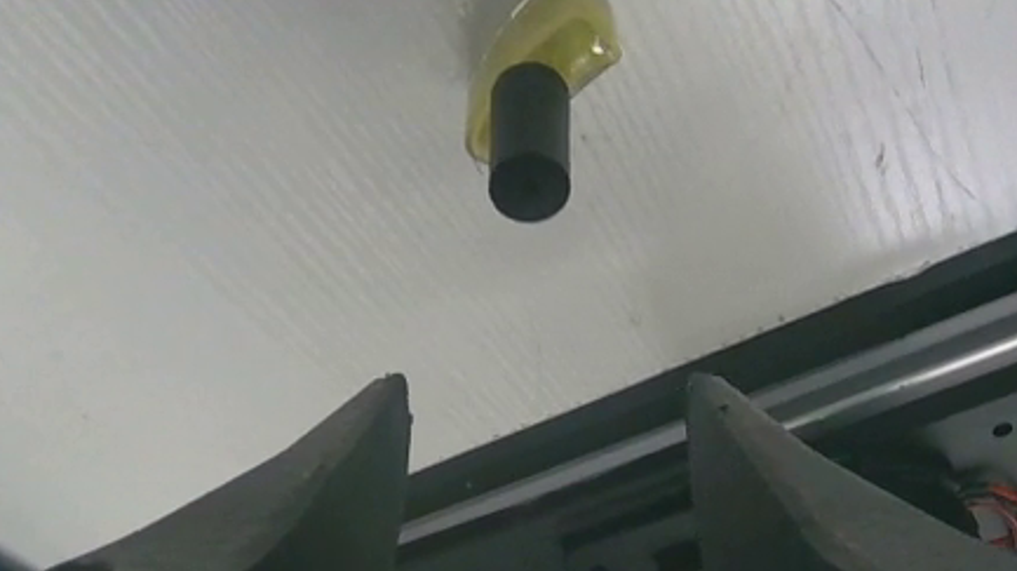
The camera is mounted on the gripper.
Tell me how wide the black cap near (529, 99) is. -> 1.3 cm.
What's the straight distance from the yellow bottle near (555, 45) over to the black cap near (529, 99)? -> 1.7 cm.
